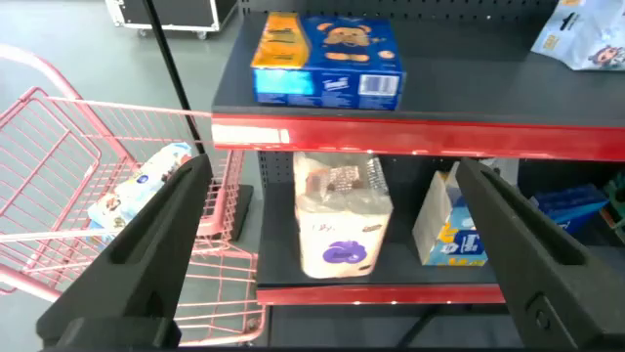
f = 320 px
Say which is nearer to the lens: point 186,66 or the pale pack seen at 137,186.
Should be the pale pack seen at 137,186.
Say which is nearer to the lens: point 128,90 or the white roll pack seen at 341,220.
Should be the white roll pack seen at 341,220.
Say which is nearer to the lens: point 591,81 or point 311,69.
Should be point 311,69.
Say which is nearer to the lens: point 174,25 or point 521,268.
Should be point 521,268.
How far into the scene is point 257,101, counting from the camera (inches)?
Somewhere near 14.7 inches.
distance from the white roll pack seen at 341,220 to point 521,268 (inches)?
It's about 19.0 inches.
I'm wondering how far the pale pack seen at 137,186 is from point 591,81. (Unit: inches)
29.9 inches or so.
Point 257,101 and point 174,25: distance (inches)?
roughly 99.9 inches
